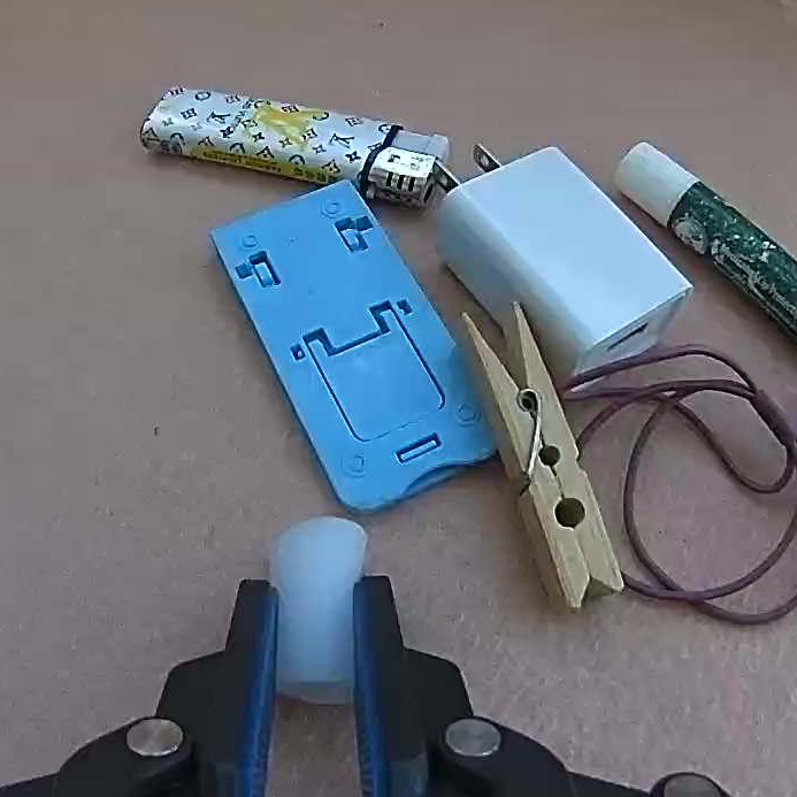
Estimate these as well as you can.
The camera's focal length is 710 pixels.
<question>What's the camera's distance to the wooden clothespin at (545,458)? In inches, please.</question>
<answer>~5.0 inches.</answer>
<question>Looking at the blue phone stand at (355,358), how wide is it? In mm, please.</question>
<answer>~37 millimetres.</answer>
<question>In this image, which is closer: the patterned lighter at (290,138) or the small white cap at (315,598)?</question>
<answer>The small white cap.</answer>
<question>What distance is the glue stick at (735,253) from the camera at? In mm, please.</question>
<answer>~144 millimetres.</answer>
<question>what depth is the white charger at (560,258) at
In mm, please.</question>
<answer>~133 millimetres.</answer>
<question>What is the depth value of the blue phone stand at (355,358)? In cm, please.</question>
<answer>~14.6 centimetres.</answer>
